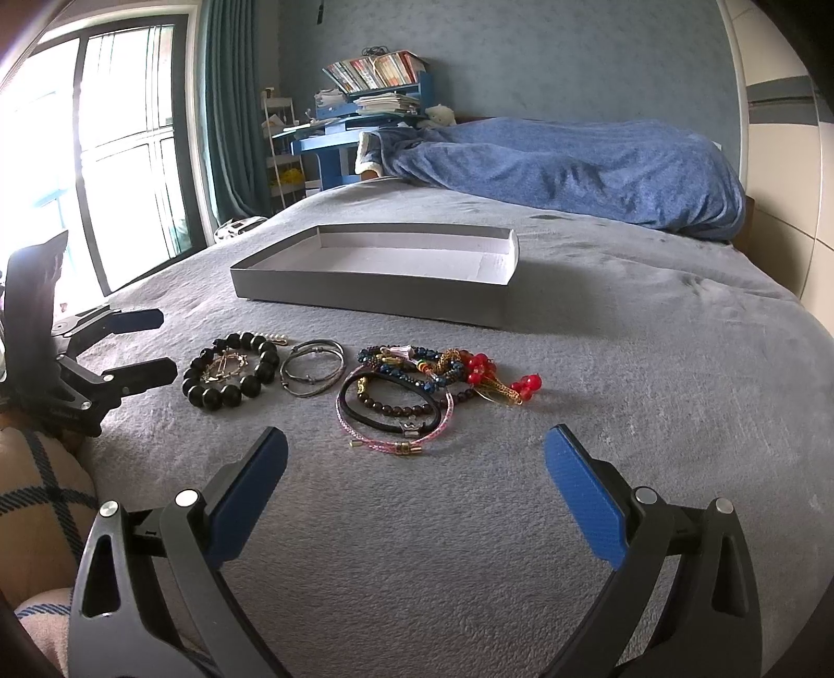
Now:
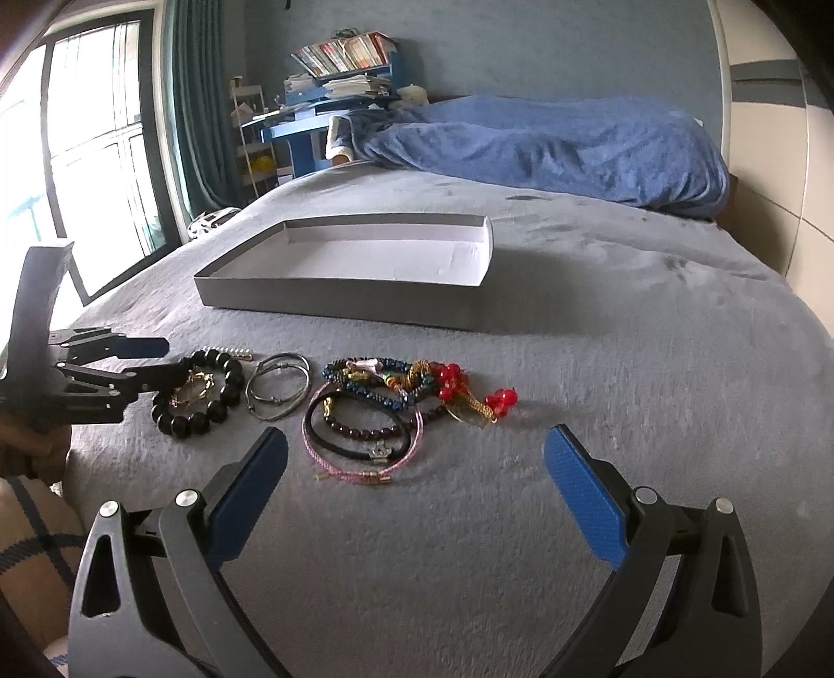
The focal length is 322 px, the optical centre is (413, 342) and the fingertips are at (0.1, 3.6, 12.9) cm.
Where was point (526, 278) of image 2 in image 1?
[548, 287]
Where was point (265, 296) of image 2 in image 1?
[299, 290]
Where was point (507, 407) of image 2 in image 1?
[532, 391]
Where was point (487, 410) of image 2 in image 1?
[513, 393]
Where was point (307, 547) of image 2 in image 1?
[335, 511]
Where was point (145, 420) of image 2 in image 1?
[173, 393]
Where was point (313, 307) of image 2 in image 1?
[347, 303]
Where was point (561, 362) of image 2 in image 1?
[582, 359]
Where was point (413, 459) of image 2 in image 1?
[443, 433]
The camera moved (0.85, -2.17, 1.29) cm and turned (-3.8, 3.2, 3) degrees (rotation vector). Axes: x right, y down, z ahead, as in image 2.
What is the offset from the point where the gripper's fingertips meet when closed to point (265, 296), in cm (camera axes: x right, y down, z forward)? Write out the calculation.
Match in image 1: (299, 290)
Lens distortion: small
Corrected for the turn = (299, 290) rotated by (3.8, -3.2, -3) degrees = (273, 273)
Parallax in y = 273 − 296 = -23 px
Pixels from centre = 273 − 342 = -69 px
Depth = (focal length × move down − pixels from centre × move ahead) / parallax = (322 × (-2.17) − (-69) × 1.29) / (-23) = (-698.74 − (-89.01)) / (-23) = -609.73 / (-23) = 26.5 cm
Right of the camera ≈ -13.3 cm
Down from the camera ≈ -4.1 cm
From the fingertips = (right, down, depth) − fingertips = (-13.3, -4.1, 26.5) − (0.1, 3.6, 12.9) = (-13.4, -7.7, 13.6) cm
Between the fingers? no
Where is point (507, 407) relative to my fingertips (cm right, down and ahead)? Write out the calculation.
Match in image 1: (532, 391)
Lens distortion: small
Corrected for the turn = (532, 391) rotated by (3.8, -3.2, -3) degrees = (513, 363)
Parallax in y = 363 − 407 = -44 px
Pixels from centre = 363 − 342 = 21 px
Depth = (focal length × move down − pixels from centre × move ahead) / parallax = (322 × (-2.17) − 21 × 1.29) / (-44) = (-698.74 − 27.09) / (-44) = -725.83 / (-44) = 16.5 cm
Right of the camera ≈ 5.1 cm
Down from the camera ≈ 3.5 cm
From the fingertips = (right, down, depth) − fingertips = (5.1, 3.5, 16.5) − (0.1, 3.6, 12.9) = (5.0, -0.1, 3.6) cm
Between the fingers? no
